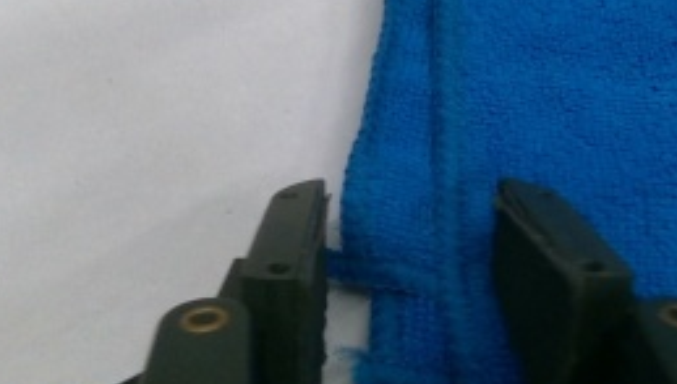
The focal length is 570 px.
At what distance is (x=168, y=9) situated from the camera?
14.0 centimetres

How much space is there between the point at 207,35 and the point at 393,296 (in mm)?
80

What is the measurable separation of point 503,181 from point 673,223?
3.8 cm

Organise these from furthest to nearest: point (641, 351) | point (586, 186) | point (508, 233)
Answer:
point (586, 186), point (508, 233), point (641, 351)

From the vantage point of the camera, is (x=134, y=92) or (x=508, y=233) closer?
(x=508, y=233)

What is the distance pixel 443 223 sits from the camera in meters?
0.10

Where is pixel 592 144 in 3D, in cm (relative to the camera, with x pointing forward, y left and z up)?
(11.6, -5.3, 1.0)

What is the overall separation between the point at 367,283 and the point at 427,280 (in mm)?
10

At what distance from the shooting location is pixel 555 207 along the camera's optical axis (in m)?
0.09

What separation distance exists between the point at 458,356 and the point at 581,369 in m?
0.02

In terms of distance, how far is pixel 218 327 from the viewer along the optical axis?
67 millimetres

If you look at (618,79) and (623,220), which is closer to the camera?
(623,220)

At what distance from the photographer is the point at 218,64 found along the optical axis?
13.5cm

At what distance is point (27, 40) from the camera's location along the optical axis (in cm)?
13.3

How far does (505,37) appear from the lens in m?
0.13

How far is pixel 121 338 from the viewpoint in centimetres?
10.9

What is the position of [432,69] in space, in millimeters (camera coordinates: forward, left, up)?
(121, -20, 26)
